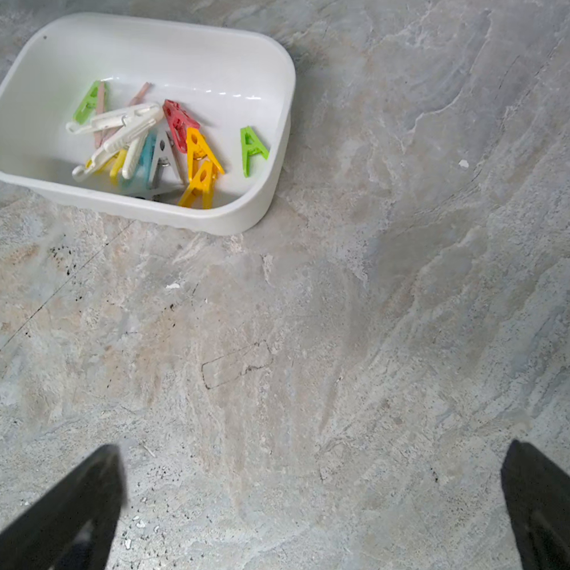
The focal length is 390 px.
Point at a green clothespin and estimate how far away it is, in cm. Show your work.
Pixel: (88, 102)
Edges: (77, 123), (98, 87)
Size in pixels = √((98 - 77)² + (123 - 87)²) = 42 px
Actual size ≈ 4.1 cm
Distance from the camera = focal length × actual size / size in pixels = 390 × 4.1 / 42 = 38.1 cm
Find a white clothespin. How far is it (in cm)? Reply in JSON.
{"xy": [141, 116], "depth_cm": 37.0}
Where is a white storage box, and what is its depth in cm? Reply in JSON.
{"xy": [225, 71], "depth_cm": 37.3}
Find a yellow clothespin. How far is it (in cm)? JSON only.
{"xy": [199, 149], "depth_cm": 35.6}
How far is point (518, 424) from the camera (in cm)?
27.9
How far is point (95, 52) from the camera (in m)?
0.378
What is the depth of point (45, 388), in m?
0.299
